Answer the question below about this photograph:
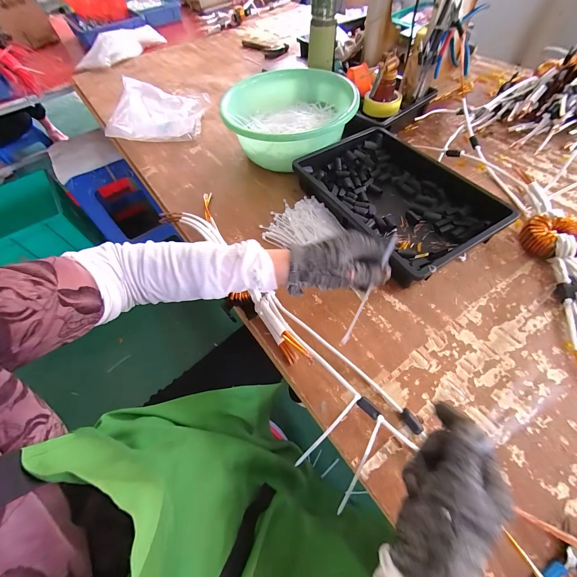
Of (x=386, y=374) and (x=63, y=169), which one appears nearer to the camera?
(x=386, y=374)

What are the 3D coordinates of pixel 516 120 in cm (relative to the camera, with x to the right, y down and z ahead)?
(58.2, -42.8, 66.8)

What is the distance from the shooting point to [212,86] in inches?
34.87

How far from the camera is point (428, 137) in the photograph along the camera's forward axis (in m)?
0.698

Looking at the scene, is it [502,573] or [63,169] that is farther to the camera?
[63,169]

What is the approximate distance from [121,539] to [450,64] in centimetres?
120.4

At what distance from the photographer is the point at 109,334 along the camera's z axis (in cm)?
116.1

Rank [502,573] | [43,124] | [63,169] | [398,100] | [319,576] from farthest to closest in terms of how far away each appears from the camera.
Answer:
1. [43,124]
2. [63,169]
3. [398,100]
4. [319,576]
5. [502,573]

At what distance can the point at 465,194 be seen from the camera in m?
0.525

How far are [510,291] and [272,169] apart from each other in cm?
54.8

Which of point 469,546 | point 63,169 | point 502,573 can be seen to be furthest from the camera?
point 63,169

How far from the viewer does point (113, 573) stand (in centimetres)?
21.8

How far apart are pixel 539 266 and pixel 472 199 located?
16.5 centimetres

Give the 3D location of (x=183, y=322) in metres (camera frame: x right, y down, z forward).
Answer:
(-0.495, 0.160, 1.231)

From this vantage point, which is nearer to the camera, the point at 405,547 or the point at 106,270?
the point at 405,547

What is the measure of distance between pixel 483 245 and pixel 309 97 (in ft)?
1.813

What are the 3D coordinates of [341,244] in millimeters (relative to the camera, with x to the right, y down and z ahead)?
(59, -49, 293)

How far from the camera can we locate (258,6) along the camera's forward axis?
4.206 feet

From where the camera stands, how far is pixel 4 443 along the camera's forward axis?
0.614 ft

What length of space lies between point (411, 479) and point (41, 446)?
1.018 ft

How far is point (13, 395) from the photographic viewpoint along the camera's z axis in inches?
7.76

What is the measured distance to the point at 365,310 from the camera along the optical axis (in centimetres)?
43.6

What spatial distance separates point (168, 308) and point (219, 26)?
1283 millimetres
